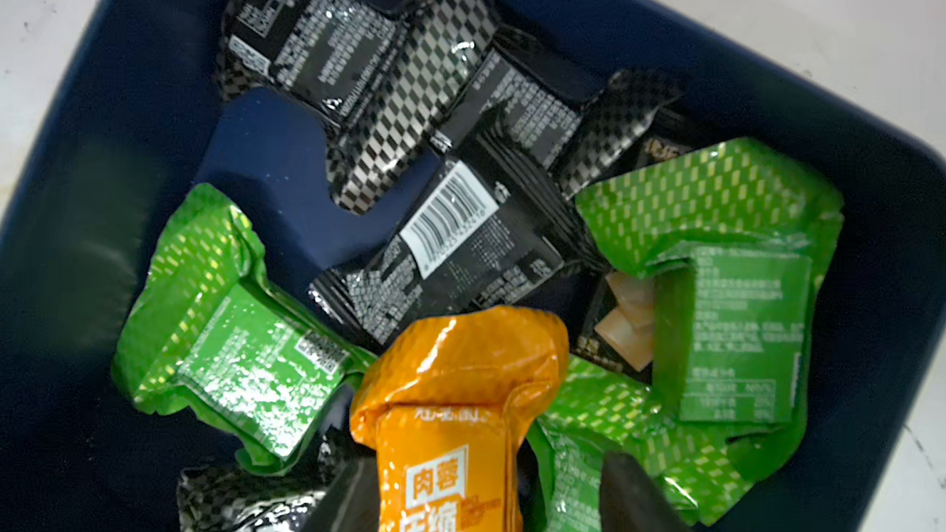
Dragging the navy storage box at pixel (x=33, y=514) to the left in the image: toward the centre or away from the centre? away from the centre
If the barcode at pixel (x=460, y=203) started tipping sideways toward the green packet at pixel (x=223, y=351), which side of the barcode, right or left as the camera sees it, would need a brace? left
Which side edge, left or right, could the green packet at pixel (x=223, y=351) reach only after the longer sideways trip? right
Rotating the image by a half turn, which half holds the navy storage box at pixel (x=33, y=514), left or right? right
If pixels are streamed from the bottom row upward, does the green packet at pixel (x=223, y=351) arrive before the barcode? yes
